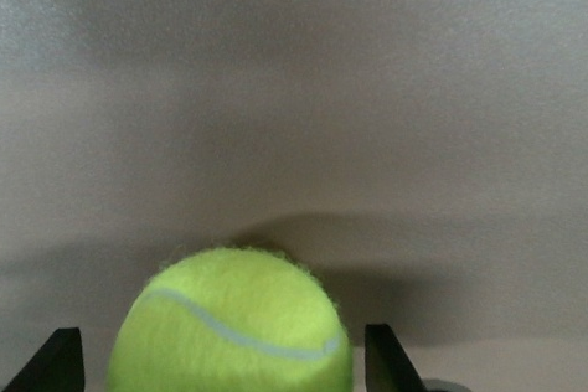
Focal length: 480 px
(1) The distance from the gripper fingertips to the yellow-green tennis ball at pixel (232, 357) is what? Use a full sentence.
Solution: The straight-line distance between the gripper tips and the yellow-green tennis ball at pixel (232, 357) is 56 millimetres.
